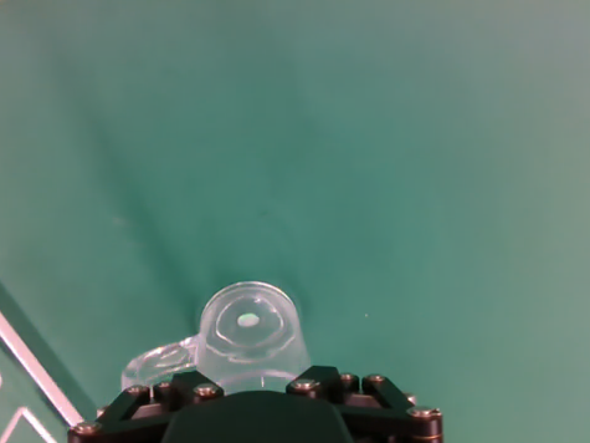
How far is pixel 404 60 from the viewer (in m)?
0.368

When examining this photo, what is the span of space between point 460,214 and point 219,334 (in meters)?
0.195

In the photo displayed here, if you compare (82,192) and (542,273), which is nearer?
(82,192)

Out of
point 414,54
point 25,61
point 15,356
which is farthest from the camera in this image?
point 15,356

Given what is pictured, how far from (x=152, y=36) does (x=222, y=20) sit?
45mm

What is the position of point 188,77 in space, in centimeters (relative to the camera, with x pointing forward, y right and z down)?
(35.4, -6.8, -9.1)

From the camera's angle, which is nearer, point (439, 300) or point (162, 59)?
point (162, 59)

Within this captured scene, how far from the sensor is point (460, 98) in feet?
1.250

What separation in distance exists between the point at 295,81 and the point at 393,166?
0.293 ft

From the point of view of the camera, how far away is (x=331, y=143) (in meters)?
0.380

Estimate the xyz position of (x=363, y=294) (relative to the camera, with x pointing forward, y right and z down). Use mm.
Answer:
(423, 51, 54)

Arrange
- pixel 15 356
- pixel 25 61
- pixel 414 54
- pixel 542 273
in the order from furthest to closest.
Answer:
pixel 542 273 → pixel 15 356 → pixel 414 54 → pixel 25 61

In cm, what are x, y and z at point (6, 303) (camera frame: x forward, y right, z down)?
(38.9, -20.5, 5.8)

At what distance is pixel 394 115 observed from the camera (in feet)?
1.244

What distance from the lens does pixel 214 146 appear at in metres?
0.371

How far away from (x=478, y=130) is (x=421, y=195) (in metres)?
0.057

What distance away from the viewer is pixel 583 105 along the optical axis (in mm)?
393

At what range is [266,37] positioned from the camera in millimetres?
352

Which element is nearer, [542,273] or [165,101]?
[165,101]

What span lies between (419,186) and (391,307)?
96 millimetres

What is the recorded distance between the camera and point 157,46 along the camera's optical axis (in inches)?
13.60

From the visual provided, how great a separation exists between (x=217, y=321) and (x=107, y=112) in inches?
6.55

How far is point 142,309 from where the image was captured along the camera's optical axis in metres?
0.404
